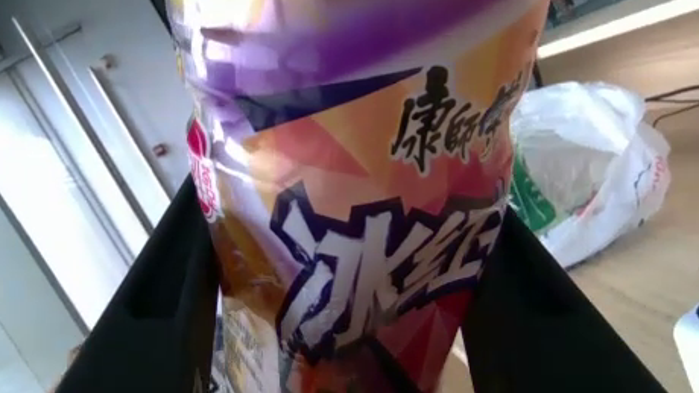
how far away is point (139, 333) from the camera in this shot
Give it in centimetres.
The depth is 7.6 cm.
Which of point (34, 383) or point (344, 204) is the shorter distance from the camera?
That would be point (344, 204).
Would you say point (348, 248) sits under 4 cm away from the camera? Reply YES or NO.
NO
